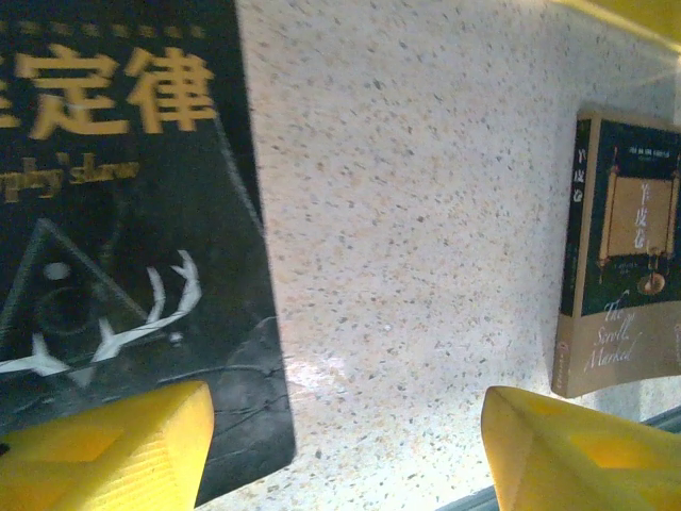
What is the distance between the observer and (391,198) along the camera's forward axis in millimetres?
219

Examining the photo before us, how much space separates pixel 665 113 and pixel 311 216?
0.341 m

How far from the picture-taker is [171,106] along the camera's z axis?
14.4 centimetres

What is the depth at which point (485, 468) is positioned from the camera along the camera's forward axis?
0.289 metres

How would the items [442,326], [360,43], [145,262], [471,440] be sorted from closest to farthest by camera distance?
[145,262] → [360,43] → [442,326] → [471,440]

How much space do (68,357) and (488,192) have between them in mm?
229

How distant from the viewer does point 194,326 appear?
16.0cm

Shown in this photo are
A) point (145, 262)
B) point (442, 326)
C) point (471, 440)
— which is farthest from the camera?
point (471, 440)

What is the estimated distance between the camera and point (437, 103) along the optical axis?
0.739ft

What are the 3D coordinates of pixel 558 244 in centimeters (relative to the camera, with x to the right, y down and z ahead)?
(15.7, -0.8, 29.6)

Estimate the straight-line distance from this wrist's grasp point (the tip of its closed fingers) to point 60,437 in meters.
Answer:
0.054

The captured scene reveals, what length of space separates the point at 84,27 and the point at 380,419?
222mm

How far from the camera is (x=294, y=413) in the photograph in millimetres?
207

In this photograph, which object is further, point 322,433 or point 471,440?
point 471,440

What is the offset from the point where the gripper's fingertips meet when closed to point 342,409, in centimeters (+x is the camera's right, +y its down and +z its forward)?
(0.0, 4.8, 12.8)

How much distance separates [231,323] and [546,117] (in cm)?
24.0

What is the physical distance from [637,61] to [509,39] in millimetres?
147

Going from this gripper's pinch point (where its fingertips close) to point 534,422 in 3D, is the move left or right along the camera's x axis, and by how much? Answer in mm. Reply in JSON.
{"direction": "right", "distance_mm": 32}

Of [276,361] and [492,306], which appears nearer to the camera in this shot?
[276,361]

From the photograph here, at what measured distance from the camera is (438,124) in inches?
8.96

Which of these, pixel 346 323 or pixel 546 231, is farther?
pixel 546 231

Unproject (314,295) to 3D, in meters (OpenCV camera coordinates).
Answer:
(-0.013, 0.020, 0.203)

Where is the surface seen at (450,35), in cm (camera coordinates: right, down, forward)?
(6.0, -11.9, 22.3)

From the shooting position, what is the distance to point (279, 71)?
180 millimetres

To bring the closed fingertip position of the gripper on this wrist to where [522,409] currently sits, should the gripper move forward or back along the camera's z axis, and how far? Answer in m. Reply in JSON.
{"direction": "back", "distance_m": 0.017}

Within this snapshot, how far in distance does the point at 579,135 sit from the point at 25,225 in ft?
1.046

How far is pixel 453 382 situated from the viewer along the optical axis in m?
0.261
